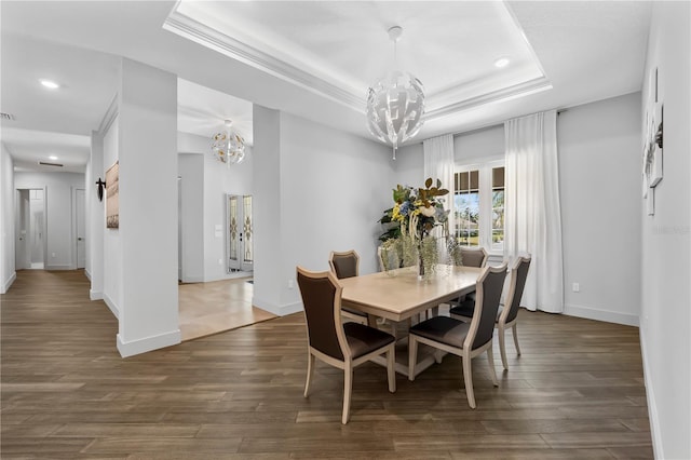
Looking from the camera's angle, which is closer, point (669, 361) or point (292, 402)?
point (669, 361)

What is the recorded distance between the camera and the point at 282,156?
409 centimetres

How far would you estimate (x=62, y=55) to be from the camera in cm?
276

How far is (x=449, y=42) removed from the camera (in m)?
2.98

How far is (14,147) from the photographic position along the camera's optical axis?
5.96 metres

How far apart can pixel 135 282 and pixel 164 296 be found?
30cm

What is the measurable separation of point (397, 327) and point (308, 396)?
1.54 m

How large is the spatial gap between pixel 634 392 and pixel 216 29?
4396 millimetres

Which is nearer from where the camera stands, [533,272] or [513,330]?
[513,330]

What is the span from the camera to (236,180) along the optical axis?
23.0 feet

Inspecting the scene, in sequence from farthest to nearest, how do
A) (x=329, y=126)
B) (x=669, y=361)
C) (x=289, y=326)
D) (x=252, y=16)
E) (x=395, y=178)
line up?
(x=395, y=178) → (x=329, y=126) → (x=289, y=326) → (x=252, y=16) → (x=669, y=361)

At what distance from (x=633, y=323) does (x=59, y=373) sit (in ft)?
19.5

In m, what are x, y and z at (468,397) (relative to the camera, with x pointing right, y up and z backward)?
(0.83, -1.14, -2.00)

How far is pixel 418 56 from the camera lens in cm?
326

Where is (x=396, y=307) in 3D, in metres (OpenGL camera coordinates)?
(0.32, -0.49, -1.87)

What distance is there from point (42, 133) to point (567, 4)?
750 cm

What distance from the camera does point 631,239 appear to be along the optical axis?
3578 millimetres

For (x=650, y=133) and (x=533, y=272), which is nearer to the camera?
(x=650, y=133)

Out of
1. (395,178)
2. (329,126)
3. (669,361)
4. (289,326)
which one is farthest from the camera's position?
(395,178)

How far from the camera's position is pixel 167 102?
3004 mm

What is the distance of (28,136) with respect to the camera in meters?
5.33

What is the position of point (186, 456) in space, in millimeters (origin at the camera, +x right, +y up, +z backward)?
(-858, -1218, -1594)

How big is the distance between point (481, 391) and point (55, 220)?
11.2 m
